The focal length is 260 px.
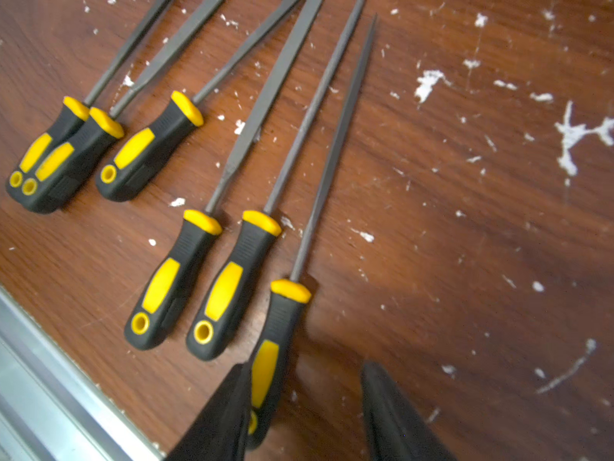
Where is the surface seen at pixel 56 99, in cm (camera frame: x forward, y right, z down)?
(15.3, -15.9, -7.7)

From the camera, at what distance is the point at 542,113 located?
0.111 m

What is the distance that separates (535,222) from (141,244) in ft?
0.584

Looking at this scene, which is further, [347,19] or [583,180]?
[347,19]

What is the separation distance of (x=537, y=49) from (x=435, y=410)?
0.143 meters

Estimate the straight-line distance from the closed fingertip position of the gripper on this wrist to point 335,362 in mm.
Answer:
20

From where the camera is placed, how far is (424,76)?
120 mm

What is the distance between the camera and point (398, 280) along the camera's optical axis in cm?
11.1

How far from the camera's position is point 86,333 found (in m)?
0.130

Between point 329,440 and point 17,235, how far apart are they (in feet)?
0.671

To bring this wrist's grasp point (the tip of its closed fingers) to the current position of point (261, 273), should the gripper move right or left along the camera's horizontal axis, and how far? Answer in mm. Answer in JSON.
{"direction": "left", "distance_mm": 20}

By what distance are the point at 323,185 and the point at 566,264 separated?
96 millimetres

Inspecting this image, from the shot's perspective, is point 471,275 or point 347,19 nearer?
point 471,275

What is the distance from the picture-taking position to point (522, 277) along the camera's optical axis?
0.105 meters

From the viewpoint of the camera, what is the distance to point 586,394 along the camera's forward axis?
97mm

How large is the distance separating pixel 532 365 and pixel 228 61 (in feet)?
0.607

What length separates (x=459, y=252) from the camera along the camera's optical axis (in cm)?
10.9

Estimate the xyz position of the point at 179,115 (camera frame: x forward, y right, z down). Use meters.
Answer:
(0.124, -0.064, -0.053)

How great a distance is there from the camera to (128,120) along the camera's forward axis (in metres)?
0.142

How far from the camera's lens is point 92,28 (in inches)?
6.11

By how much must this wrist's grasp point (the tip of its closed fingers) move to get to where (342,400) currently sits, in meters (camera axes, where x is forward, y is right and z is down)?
(0.013, 0.016, 0.014)

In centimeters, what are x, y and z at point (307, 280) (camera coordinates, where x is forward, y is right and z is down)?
(11.6, 0.0, 2.1)

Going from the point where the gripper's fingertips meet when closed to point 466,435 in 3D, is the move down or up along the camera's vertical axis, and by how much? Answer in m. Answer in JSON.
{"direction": "down", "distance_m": 0.020}

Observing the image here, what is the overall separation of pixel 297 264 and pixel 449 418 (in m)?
0.079
